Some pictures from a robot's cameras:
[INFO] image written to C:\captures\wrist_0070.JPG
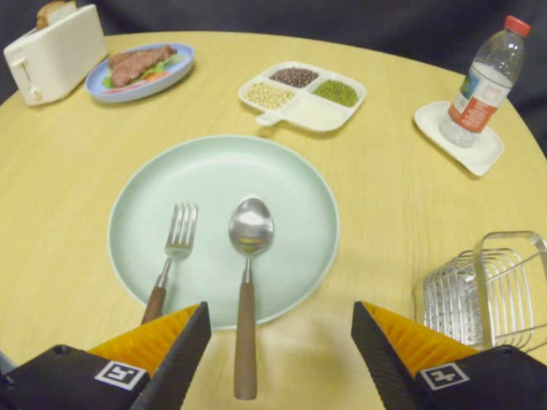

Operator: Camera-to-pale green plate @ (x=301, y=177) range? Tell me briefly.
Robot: 279 mm.
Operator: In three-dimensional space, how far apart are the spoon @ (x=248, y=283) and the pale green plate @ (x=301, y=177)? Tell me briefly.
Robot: approx 129 mm
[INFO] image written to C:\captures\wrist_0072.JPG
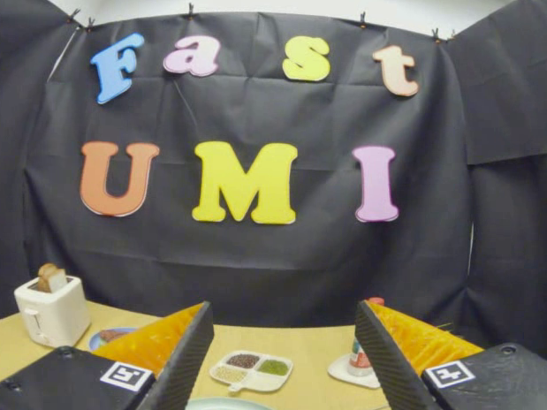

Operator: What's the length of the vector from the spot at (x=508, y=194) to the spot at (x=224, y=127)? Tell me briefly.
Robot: Estimated: 1034 mm.
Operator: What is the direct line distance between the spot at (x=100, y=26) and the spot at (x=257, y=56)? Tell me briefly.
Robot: Best guess: 858 mm.
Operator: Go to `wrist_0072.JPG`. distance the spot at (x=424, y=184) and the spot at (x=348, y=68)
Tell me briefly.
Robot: Just about 613 mm.
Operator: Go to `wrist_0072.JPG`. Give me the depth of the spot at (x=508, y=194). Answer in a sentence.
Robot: That's 723 mm.
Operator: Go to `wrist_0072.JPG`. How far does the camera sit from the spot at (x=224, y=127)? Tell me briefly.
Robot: Looks like 951 mm.
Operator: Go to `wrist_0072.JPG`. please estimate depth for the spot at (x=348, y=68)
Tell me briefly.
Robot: 1006 mm.
